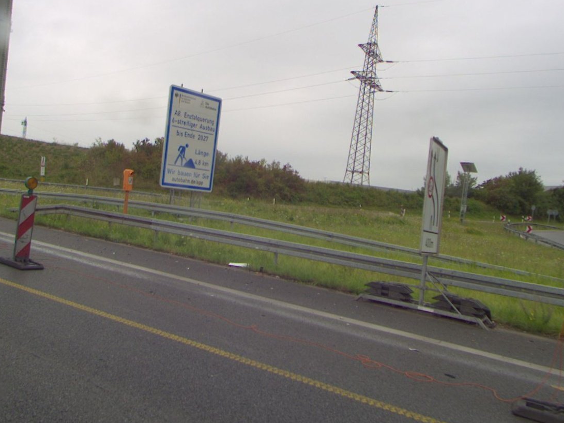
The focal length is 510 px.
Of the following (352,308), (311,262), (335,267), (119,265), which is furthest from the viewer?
(311,262)

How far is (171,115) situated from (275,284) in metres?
12.8

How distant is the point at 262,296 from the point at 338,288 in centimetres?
272

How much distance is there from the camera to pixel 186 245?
14.2m

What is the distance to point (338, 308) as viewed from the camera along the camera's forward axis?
28.2 ft

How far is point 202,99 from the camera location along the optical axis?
2226 cm

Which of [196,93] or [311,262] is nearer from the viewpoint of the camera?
[311,262]

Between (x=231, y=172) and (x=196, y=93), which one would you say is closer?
(x=196, y=93)

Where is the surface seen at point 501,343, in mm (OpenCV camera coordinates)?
(3175, 1846, 7862)

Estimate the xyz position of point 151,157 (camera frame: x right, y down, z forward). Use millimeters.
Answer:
(-16441, -6460, 62481)

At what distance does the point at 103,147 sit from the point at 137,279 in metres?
57.6

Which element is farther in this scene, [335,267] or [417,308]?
[335,267]

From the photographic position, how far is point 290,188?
66.6 meters

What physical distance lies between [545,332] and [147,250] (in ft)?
29.8

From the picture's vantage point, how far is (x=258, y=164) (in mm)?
67564

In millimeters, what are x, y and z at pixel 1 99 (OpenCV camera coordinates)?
(-42498, -16371, 73306)

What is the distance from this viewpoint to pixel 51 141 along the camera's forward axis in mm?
61855

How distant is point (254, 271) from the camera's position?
39.0 ft

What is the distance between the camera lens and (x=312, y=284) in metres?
11.1

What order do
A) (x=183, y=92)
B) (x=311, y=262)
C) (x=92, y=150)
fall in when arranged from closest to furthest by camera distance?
(x=311, y=262)
(x=183, y=92)
(x=92, y=150)

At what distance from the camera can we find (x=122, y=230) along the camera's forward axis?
15.0 meters

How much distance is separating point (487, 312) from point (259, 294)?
4.01 metres

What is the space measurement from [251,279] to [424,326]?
12.4 feet
